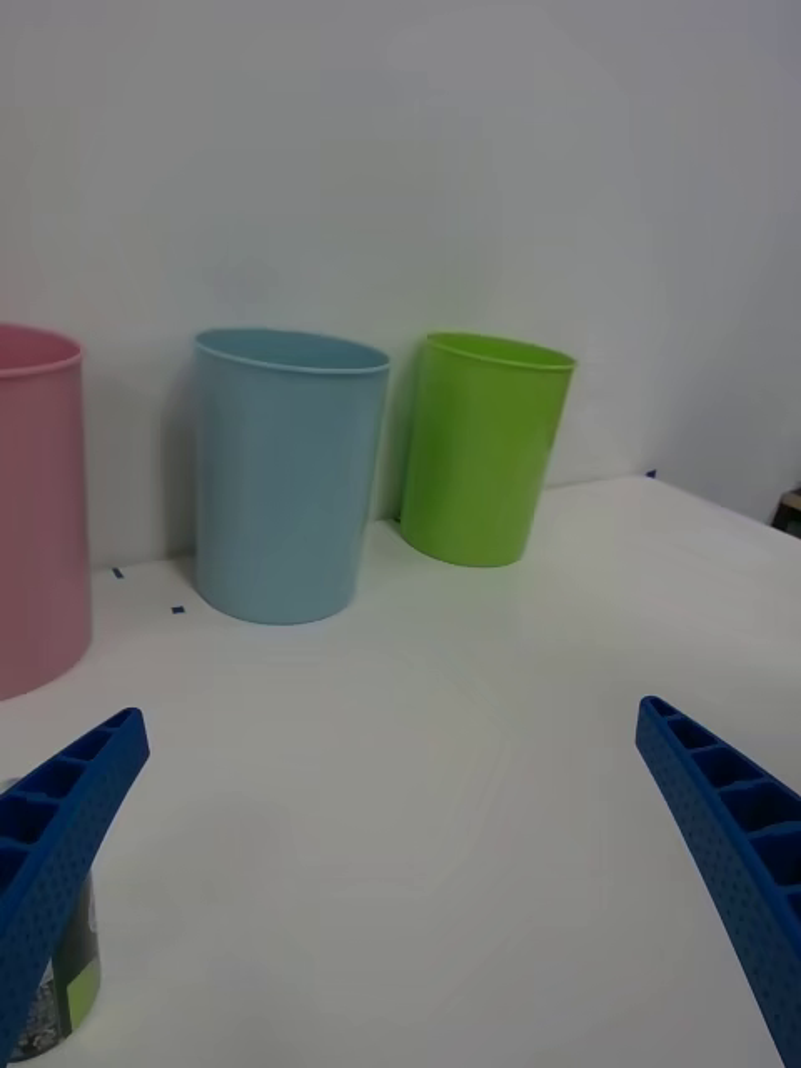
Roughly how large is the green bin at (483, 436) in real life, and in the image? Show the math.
Real span ≈ 25.6 cm
Edges: (444, 559), (504, 340)
Apparent span = √((504 - 444)² + (559 - 340)²) = 227 px
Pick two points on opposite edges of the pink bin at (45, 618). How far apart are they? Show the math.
Real span ≈ 24.8 cm
Edges: (45, 332), (45, 683)
Apparent span = 683 - 332 = 351 px
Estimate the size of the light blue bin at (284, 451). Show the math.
Real span ≈ 26.6 cm
Edges: (292, 332), (292, 623)
Apparent span = 623 - 332 = 291 px
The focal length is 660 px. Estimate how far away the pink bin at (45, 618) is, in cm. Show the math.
Distance = focal length · real span / apparent span = 660 · 24.8 / 351 = 46.6 cm
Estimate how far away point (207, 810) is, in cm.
38.2
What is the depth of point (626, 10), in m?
0.684
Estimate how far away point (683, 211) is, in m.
0.865
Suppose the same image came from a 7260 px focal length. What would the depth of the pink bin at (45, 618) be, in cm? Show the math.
Distance = focal length · real span / apparent span = 7260 · 24.8 / 351 = 513.0 cm
